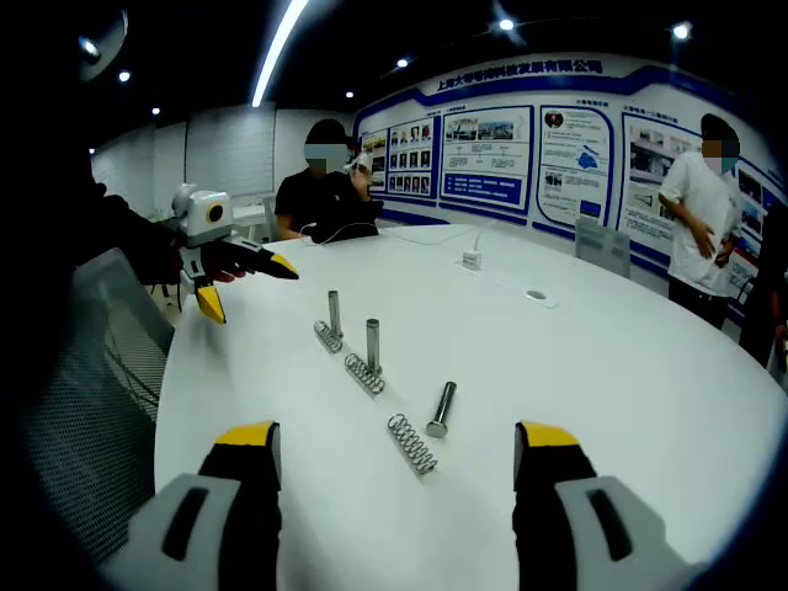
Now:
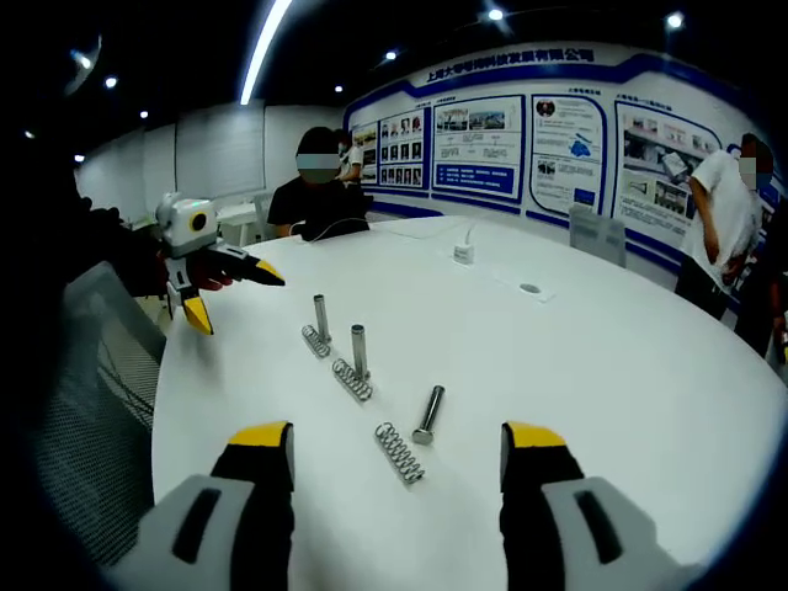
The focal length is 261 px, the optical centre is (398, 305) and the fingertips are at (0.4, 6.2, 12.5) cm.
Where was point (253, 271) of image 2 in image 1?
[266, 264]
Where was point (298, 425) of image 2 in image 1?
[298, 421]
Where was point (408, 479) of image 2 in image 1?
[420, 470]
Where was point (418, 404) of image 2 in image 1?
[430, 398]
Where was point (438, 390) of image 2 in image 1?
[451, 386]
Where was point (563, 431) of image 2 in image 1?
[571, 430]
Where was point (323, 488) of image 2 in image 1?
[331, 479]
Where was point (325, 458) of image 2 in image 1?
[334, 450]
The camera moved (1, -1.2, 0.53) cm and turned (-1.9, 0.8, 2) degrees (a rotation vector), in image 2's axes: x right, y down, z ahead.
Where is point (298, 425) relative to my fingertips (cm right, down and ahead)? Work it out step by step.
Match in image 1: (298, 421)
Lens distortion: too large to triangulate
Estimated depth ≈ 18.9 cm
Right of the camera ≈ -8.3 cm
Down from the camera ≈ 10.0 cm
From the fingertips = (right, down, depth) − fingertips = (-8.3, 10.0, 18.9) − (0.4, 6.2, 12.5) = (-8.7, 3.8, 6.4) cm
Would the fingertips close on that exact spot? no
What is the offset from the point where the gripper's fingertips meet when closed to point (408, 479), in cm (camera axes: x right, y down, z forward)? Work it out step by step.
Match in image 1: (420, 470)
Lens distortion: too large to triangulate
Estimated depth ≈ 15.0 cm
Right of the camera ≈ 0.7 cm
Down from the camera ≈ 12.0 cm
From the fingertips = (right, down, depth) − fingertips = (0.7, 12.0, 15.0) − (0.4, 6.2, 12.5) = (0.3, 5.8, 2.5) cm
Would the fingertips close on that exact spot? no
